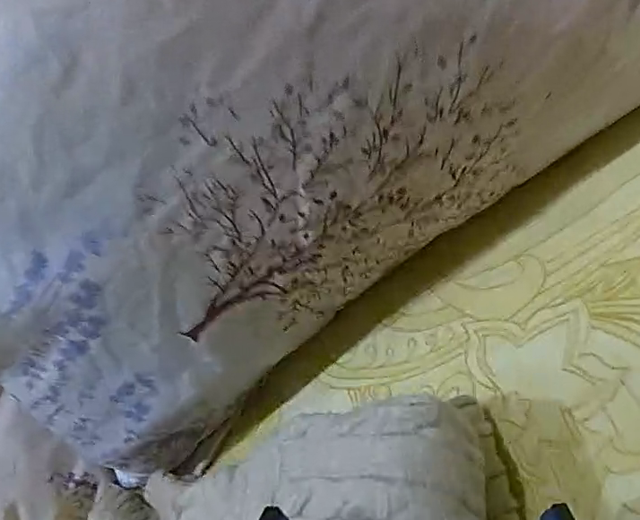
Report the depth value at the pillows at [150, 112]. Roughly is fine.
Answer:
148 millimeters
Need depth of the spot at [385, 390] from the camera. Roughly is fine.
Answer:
196 millimeters
Tell me the distance from the camera to the spot at [229, 212]. Roughly is fine.
Answer:
169 millimeters
Quick one: the spot at [217, 376] nearer the lens than the spot at [503, 394]?
Answer:
nope
